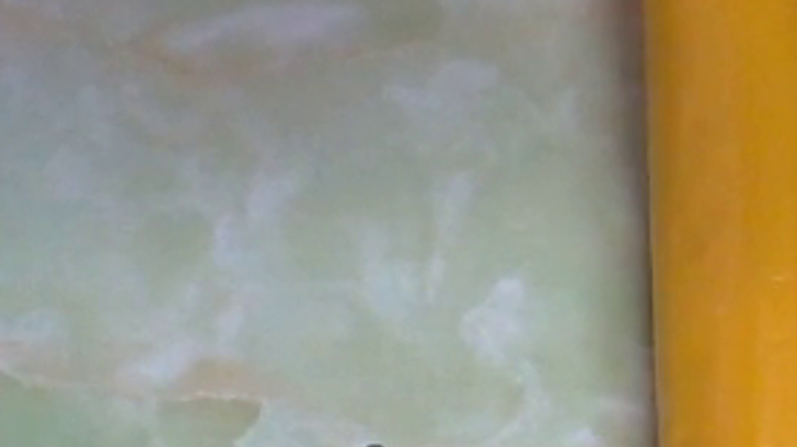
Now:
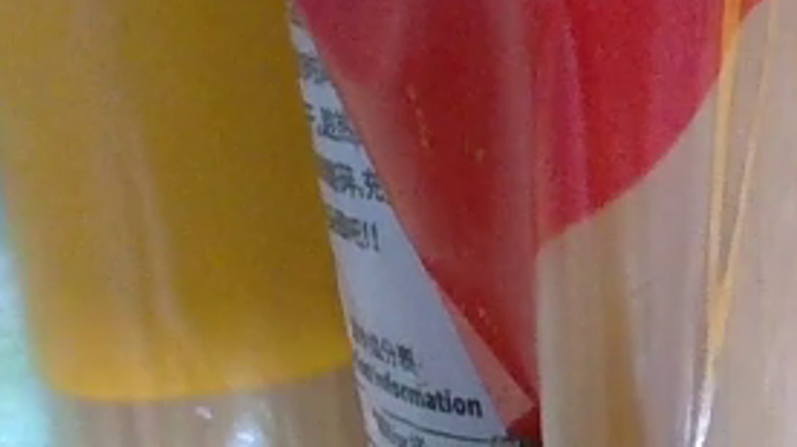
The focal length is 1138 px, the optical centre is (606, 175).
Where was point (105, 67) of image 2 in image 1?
[757, 397]
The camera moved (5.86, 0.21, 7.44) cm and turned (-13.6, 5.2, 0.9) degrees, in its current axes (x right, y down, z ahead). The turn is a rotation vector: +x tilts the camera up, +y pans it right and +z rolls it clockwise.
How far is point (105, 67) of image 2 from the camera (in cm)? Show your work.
Match in image 1: (757, 397)
Lens distortion: small
Without the rotation = (757, 397) rotated by (13.6, -5.2, -0.9) degrees = (652, 122)
Shift in x = 652 − 105 = 547 px
Pixels from centre = 652 − 606 = 46 px
Depth = (focal length × move right − pixels from centre × move ahead) ÷ shift = (1138 × 5.86 − 46 × 7.44) ÷ 547 = (6668.68 − 342.24) ÷ 547 = 6326.44 ÷ 547 = 11.6 cm
